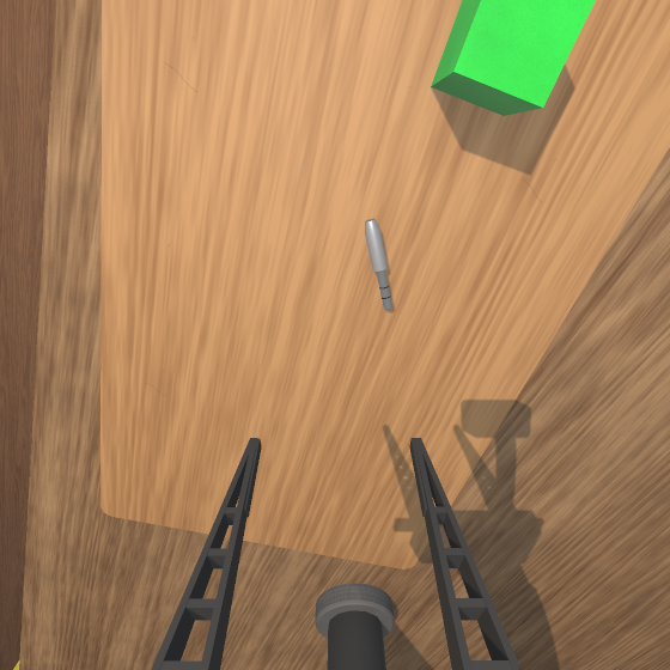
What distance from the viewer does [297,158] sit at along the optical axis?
0.23 metres

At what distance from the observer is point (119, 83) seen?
0.688 feet

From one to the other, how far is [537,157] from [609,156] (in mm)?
43

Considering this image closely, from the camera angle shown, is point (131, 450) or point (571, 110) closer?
point (571, 110)

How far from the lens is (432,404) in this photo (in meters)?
0.31

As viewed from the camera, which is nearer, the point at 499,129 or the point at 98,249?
the point at 499,129

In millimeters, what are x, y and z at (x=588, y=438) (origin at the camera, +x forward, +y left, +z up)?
(324, -220, -90)

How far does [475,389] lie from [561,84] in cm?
20.6

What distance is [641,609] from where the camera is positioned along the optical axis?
0.44 meters

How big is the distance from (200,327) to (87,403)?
0.13m

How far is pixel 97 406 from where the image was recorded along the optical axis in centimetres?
31.0

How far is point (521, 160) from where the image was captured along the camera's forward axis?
0.23 metres

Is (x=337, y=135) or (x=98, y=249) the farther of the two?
(x=98, y=249)

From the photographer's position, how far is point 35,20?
30.99 inches

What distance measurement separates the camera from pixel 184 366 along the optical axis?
11.50 inches

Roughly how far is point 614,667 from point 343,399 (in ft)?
1.87

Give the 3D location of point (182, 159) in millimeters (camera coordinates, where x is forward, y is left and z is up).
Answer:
(227, 93, 107)
